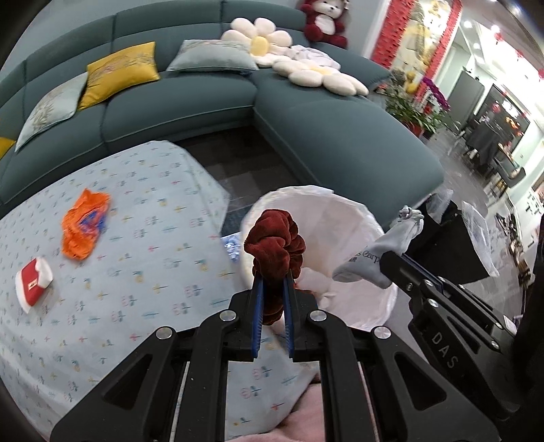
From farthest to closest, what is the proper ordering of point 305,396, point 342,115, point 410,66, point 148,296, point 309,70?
point 410,66 → point 309,70 → point 342,115 → point 148,296 → point 305,396

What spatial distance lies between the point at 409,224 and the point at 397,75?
2304 millimetres

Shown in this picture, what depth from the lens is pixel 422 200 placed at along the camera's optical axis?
70.3 cm

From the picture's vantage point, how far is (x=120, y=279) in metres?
0.23

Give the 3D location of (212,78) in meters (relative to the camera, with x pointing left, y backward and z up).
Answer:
(0.276, -0.768, 0.653)

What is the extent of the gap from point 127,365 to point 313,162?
26.36 inches

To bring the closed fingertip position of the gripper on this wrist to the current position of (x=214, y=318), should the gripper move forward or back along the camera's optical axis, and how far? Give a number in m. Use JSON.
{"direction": "back", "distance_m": 0.054}

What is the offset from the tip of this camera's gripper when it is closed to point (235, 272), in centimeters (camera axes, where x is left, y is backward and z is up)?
(5.2, -14.9, -3.6)

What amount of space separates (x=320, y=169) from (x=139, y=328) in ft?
2.00

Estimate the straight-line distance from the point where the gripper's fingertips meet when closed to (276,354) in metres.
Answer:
0.16

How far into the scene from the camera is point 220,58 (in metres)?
0.74

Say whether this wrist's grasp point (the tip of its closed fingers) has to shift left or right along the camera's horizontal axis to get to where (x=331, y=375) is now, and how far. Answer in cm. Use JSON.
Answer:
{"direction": "right", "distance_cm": 1.8}

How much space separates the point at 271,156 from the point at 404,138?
71.2 cm

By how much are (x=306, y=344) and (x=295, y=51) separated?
1.60 m

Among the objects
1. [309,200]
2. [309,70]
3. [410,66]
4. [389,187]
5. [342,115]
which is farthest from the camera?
[410,66]

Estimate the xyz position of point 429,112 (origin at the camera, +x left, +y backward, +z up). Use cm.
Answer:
(-175.3, -161.1, 122.0)

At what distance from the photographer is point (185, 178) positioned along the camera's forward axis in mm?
363

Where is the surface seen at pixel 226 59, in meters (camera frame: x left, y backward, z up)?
(0.217, -0.748, 0.754)

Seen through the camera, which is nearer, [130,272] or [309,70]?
[130,272]

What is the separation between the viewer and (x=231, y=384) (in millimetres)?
192

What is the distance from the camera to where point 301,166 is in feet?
2.26

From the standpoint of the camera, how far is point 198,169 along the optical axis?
0.49 metres

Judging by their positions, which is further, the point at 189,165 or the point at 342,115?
the point at 342,115

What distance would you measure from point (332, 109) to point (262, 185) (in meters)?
0.48

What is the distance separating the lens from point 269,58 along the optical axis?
40.28 inches

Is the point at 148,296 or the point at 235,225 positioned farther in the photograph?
the point at 235,225

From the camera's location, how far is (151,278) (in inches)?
9.82
